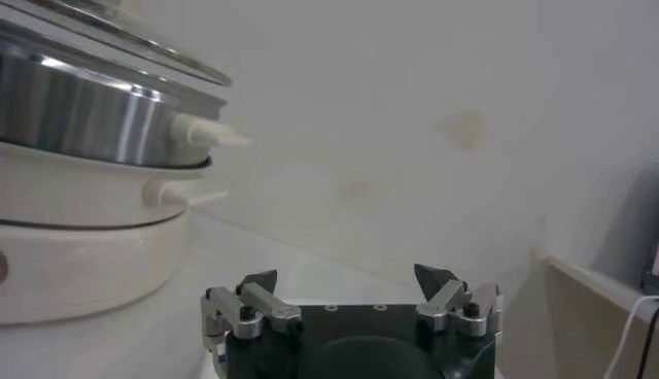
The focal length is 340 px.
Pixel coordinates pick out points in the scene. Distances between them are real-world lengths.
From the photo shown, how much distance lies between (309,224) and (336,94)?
0.25 m

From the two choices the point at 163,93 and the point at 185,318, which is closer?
the point at 163,93

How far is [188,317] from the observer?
0.35m

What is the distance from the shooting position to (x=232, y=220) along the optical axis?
2.140ft

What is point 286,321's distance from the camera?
148 millimetres

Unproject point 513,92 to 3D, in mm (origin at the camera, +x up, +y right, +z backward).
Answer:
(188, 329, -612)

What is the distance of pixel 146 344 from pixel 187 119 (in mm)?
203

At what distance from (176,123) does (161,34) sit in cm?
42.8

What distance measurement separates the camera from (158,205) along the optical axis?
30.7 centimetres

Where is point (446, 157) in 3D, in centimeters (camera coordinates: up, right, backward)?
(7.2, 21.3, -63.2)

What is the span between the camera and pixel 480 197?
645 mm

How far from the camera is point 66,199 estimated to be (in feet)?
0.83

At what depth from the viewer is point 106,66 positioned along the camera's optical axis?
0.24 meters

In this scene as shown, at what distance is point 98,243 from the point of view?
0.924ft

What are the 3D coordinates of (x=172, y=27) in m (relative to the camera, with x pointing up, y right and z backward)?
(0.306, -0.291, -0.612)

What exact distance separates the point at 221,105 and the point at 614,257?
0.77 meters

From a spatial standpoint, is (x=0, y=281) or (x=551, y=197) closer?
(x=0, y=281)

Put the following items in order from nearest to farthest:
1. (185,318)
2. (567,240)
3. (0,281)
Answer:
1. (0,281)
2. (185,318)
3. (567,240)

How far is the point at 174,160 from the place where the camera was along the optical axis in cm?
31.0

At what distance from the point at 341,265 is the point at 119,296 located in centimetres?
40.0

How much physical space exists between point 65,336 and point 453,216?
0.59 m

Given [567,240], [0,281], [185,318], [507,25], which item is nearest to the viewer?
[0,281]
